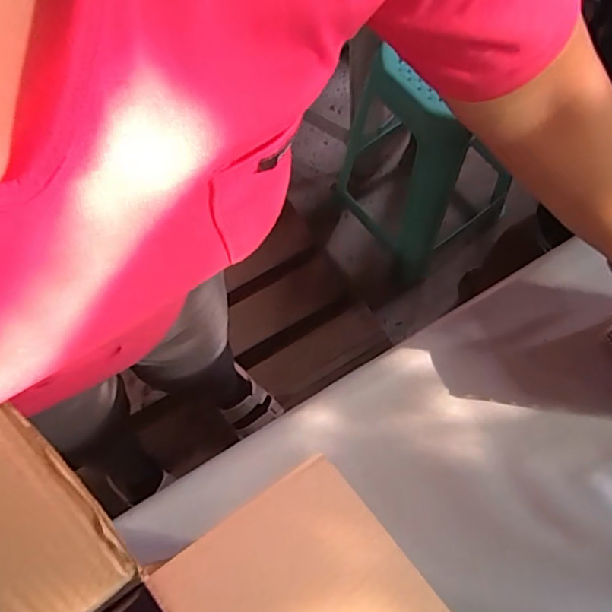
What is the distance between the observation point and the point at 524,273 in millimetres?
699

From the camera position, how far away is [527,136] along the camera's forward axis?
14.89 inches

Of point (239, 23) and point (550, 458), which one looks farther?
point (550, 458)

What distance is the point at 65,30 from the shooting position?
18.8cm

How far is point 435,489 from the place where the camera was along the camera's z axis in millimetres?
598

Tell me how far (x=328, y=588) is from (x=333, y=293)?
1144 mm

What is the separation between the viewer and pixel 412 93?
1.085 meters

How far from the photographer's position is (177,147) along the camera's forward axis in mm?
235

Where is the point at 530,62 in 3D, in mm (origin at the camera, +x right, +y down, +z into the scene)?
(129, -138, 310)

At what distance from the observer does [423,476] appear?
0.604 metres

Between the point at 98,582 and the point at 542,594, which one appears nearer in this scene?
the point at 98,582

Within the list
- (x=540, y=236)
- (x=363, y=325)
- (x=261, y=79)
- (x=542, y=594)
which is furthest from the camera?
(x=363, y=325)

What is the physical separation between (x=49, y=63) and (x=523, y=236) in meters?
1.148

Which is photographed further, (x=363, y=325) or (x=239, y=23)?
(x=363, y=325)

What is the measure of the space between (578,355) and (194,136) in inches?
22.56

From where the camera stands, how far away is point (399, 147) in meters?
1.652

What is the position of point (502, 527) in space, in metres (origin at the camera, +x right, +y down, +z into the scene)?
(0.218, 0.245, 0.574)

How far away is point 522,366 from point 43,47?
594mm

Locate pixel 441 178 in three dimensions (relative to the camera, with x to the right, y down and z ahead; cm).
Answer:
(29.3, -27.0, 116.0)

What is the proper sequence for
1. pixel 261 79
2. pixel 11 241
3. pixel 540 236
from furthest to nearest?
pixel 540 236 → pixel 261 79 → pixel 11 241

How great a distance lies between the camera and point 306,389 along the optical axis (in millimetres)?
1283

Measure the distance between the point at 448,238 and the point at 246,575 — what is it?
134.9 centimetres

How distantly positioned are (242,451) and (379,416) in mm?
164
